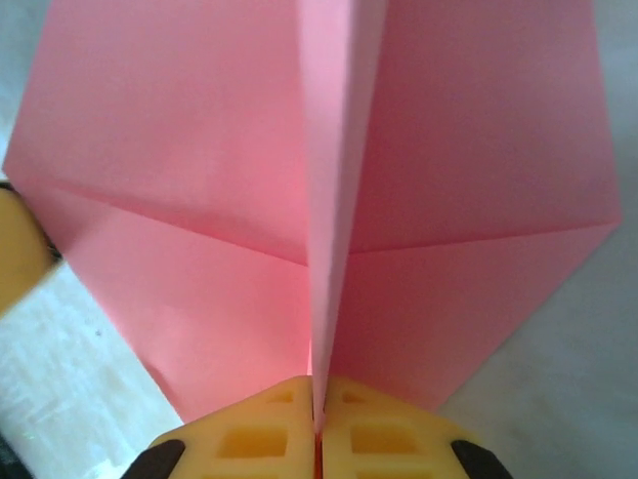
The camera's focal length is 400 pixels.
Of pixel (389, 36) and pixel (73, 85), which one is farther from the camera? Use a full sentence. Between pixel (73, 85) and pixel (389, 36), the greater distance from the camera belongs to pixel (73, 85).
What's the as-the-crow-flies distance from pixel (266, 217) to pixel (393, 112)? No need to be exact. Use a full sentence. As the crow flies, pixel (266, 217) to pixel (393, 112) is 4 cm.
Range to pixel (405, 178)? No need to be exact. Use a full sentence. From where the picture was taken, pixel (405, 178) is about 8 cm away.
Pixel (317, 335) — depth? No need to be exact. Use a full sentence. The distance from the camera to pixel (317, 335) is 10 cm.
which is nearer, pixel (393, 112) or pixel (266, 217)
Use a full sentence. Weighing pixel (393, 112) against pixel (266, 217) for camera distance, the nearer is pixel (393, 112).
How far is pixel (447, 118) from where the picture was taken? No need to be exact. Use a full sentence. The distance between the lens and pixel (447, 118) is 7 cm.
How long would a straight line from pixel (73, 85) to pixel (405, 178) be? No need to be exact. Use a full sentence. The real-world distance between pixel (73, 85) and pixel (405, 178) is approximately 13 cm.
